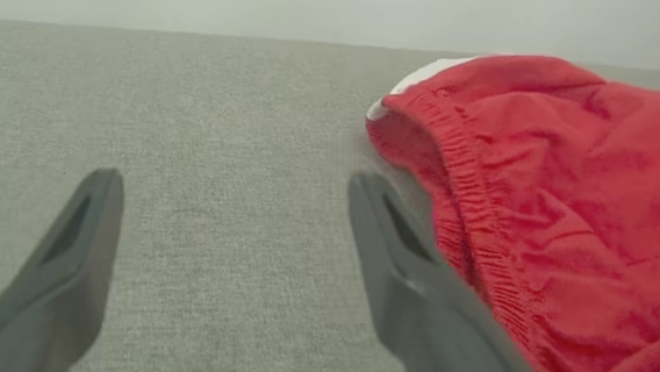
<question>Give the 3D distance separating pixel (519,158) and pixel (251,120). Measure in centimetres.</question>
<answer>Around 14.0 cm</answer>
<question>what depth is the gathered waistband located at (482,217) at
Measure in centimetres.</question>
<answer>Around 25.9 cm</answer>
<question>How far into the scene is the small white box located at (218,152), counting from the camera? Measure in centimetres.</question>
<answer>I don't see any small white box in this image.</answer>
